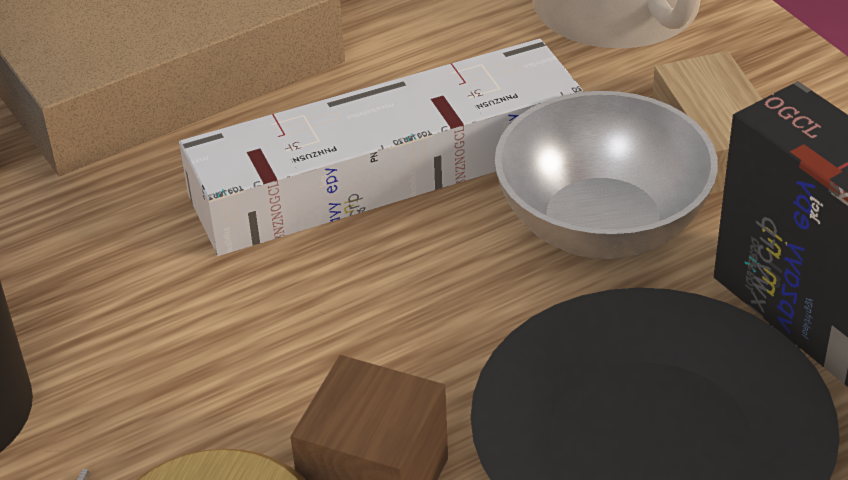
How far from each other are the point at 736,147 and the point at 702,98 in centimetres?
11.5

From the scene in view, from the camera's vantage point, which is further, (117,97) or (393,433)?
(117,97)

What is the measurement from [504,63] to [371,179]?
0.305 feet

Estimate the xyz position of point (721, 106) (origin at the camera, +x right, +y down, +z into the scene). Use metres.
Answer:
(0.143, -0.064, 0.785)

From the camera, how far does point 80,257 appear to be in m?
0.761

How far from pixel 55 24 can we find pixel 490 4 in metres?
0.235

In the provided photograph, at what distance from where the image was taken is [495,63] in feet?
2.624

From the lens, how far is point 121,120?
0.804 meters

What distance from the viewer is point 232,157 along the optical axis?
75.4 centimetres

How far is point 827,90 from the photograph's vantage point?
2.733ft

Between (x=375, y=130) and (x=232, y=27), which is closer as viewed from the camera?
(x=375, y=130)

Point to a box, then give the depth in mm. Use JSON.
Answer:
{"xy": [364, 146], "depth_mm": 757}

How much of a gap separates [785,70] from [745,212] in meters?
0.178

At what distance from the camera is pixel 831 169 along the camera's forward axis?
0.643 m

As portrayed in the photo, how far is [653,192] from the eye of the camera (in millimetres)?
772

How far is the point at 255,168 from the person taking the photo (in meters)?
0.748

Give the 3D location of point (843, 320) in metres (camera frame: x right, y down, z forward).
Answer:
(0.171, 0.033, 0.668)

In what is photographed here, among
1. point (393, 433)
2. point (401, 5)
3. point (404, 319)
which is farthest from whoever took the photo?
point (401, 5)
